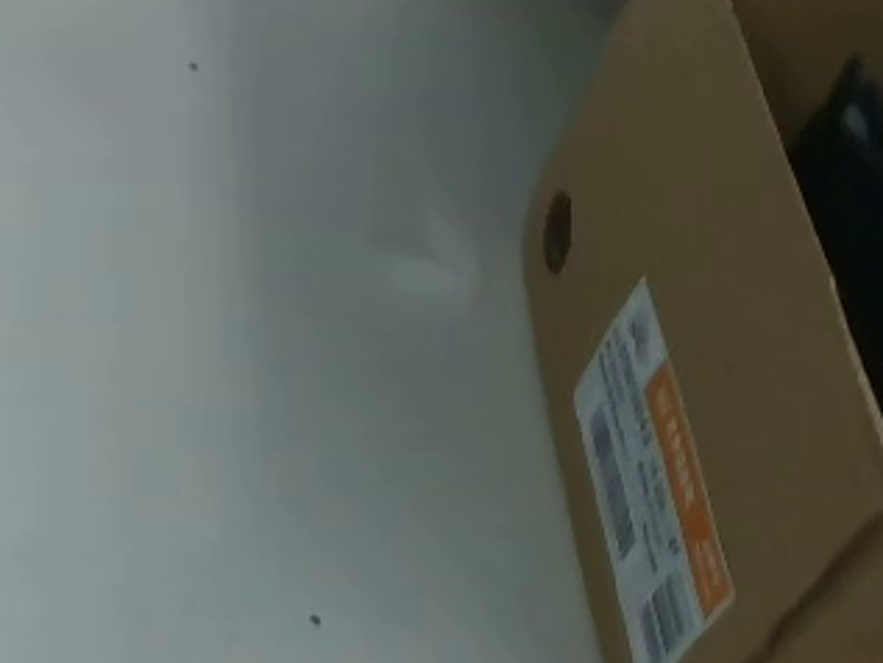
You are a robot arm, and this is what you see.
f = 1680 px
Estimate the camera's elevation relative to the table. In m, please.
The camera is at 0.346 m.
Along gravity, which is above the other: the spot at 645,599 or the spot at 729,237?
It's the spot at 729,237.
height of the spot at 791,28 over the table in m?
Its height is 0.095 m.
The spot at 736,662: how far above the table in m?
Its height is 0.059 m.
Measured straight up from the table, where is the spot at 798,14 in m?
It's 0.100 m up.
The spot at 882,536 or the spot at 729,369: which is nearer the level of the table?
It's the spot at 729,369.
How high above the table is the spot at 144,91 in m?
It's 0.000 m up.
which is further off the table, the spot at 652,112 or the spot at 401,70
The spot at 652,112 is higher.
